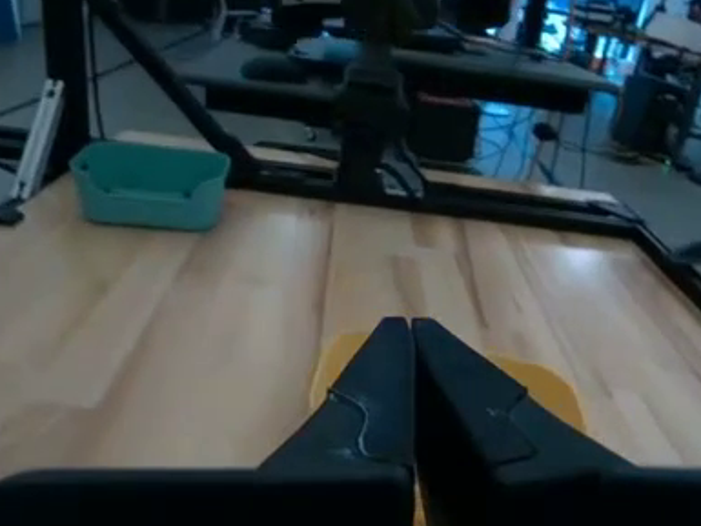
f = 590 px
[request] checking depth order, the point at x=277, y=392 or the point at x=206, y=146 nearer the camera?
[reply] The point at x=277, y=392
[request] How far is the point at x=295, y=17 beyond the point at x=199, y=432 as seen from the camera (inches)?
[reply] Approx. 3.9in
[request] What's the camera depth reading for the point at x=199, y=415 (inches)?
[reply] Approx. 15.1in
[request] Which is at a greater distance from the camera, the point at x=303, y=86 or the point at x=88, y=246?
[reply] The point at x=303, y=86
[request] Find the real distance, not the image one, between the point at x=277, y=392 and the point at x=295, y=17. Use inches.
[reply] Approx. 11.6in
